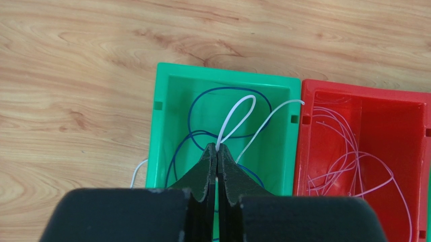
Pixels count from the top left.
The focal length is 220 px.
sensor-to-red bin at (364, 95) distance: 0.19 m
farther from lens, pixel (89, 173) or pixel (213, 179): pixel (89, 173)
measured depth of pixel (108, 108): 0.25 m
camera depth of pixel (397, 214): 0.20 m
